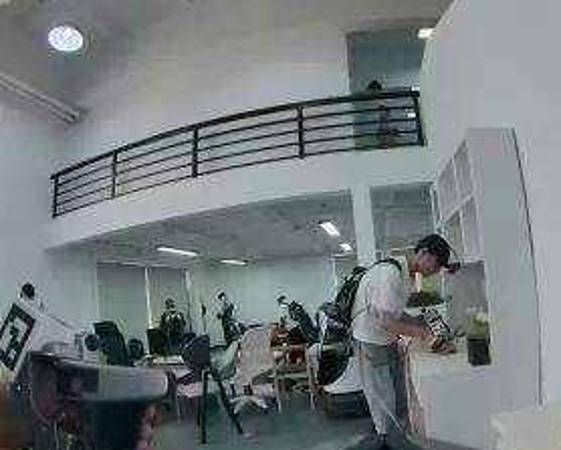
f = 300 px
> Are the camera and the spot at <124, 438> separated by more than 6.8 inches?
yes
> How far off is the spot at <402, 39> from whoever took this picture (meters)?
4.352 meters
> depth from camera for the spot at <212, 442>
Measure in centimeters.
224.1 centimeters
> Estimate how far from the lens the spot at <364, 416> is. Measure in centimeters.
223.0 centimeters
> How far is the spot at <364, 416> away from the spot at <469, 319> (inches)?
61.9 inches
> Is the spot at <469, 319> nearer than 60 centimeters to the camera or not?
no
